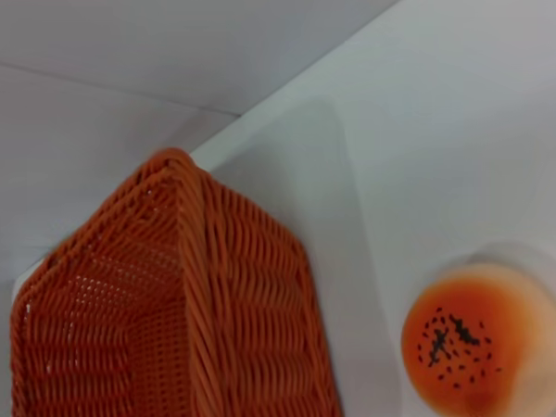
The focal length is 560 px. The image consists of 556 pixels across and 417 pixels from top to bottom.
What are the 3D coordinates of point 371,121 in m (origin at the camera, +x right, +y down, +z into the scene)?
(0.050, -0.046, 0.297)

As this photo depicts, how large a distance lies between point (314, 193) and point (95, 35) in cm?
14.3

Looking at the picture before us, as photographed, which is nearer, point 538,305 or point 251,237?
point 538,305

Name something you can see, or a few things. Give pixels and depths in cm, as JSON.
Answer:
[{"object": "pastry", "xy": [486, 348], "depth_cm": 20.7}]

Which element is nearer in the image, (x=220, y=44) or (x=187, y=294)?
(x=187, y=294)

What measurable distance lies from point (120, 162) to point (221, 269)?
0.23 m

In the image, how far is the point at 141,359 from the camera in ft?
1.48

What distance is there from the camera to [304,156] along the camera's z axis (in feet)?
1.11

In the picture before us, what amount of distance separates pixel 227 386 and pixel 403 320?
3.56 inches

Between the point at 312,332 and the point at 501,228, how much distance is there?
111mm

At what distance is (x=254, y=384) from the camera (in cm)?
24.4

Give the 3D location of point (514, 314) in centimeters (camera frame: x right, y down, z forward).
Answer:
(8.8, 3.9, 20.8)

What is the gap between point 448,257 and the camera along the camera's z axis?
9.91 inches

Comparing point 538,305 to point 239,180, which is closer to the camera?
point 538,305

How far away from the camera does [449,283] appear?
0.23 m

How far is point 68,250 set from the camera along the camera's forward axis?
38.8 cm

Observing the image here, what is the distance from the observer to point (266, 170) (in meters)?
0.36

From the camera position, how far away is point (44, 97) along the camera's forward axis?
33.9cm
